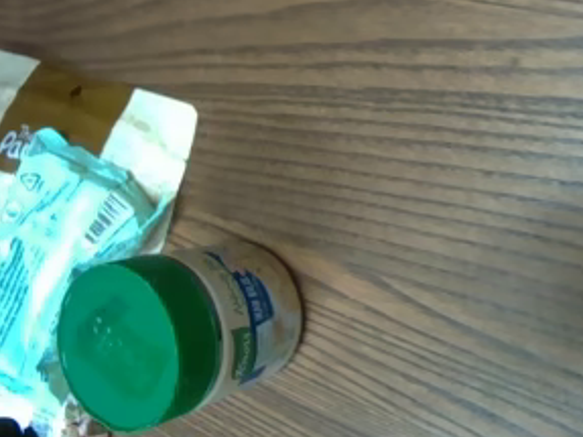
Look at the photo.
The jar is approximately 5.9 cm in width.
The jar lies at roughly 24.0 cm from the camera.
